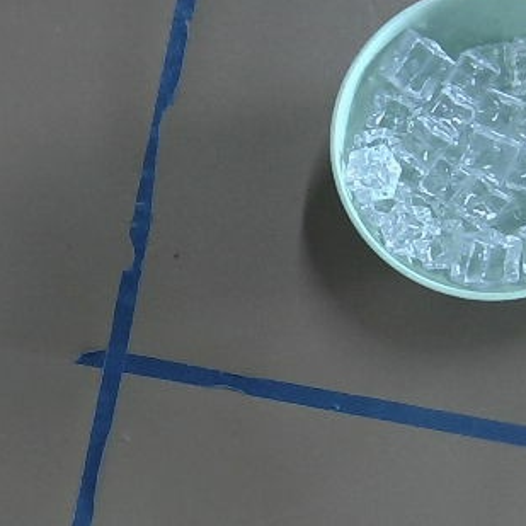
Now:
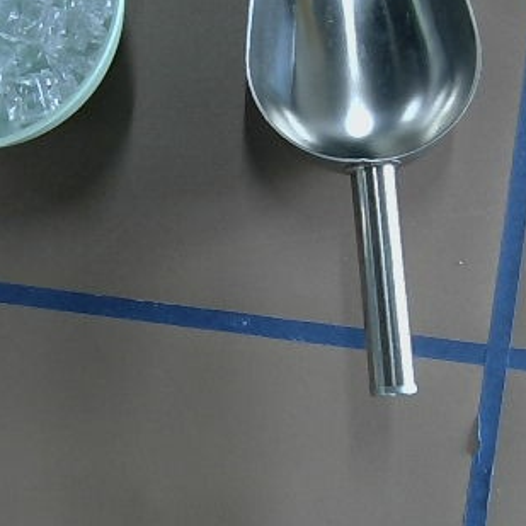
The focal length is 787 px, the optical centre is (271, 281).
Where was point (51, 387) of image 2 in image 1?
[491, 518]
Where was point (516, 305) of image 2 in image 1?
out of view
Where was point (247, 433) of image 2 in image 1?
out of view
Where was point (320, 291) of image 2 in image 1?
out of view
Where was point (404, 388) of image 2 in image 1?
out of view
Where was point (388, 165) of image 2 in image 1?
out of view
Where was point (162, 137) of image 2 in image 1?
out of view
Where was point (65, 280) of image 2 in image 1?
[508, 413]
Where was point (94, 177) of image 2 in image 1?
out of view
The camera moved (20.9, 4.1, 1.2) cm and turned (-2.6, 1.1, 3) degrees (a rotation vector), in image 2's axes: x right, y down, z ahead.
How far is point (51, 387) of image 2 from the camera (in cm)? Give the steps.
In image 1: (491, 518)
Lens distortion: small
Corrected for the turn = (491, 518) rotated by (2.6, -1.1, -3) degrees = (483, 467)
Parallax in x = 483 - 51 = 432 px
Pixels from centre = 483 - 271 = 212 px
Depth = (focal length × move right - pixels from centre × move ahead) / parallax = (787 × 20.9 - 212 × 1.2) / 432 = (16448.3 - 254.4) / 432 = 16193.9 / 432 = 37.5 cm
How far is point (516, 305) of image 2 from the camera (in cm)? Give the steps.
In image 1: out of view, so can't triangulate
Depth by eye ≈ 36.6 cm
